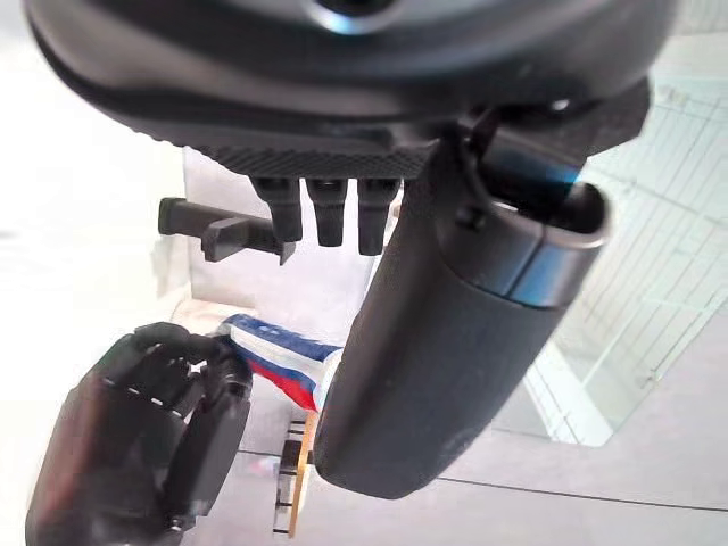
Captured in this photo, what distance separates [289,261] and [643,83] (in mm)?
576

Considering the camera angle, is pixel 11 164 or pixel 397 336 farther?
pixel 11 164

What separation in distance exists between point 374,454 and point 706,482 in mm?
1237

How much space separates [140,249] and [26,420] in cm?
24.7

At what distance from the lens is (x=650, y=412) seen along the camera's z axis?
0.76 metres

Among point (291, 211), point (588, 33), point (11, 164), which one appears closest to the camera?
point (588, 33)

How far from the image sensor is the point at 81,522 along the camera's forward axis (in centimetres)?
17.3

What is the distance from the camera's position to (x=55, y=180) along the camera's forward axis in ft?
1.27

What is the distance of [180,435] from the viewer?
22.2 centimetres

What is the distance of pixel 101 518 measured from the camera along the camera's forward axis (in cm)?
17.9

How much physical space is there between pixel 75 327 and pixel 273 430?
18.62 inches

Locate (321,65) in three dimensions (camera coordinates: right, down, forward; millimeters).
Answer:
(-5, -25, 40)

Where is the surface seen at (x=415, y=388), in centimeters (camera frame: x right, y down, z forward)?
(1.0, 2.1, 7.0)

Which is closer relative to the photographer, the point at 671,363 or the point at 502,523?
the point at 671,363

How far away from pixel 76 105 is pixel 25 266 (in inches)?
8.42

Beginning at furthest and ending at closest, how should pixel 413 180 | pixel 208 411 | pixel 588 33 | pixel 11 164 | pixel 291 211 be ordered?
pixel 11 164
pixel 208 411
pixel 291 211
pixel 413 180
pixel 588 33

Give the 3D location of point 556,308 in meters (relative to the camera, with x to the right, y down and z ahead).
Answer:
(0.031, 0.004, 0.056)

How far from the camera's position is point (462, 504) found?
0.88m

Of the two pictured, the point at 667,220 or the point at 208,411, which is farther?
the point at 667,220

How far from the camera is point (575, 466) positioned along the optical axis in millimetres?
840

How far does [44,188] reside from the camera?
38.9 centimetres

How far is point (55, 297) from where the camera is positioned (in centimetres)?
46.6

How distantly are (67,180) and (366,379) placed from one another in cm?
48.5
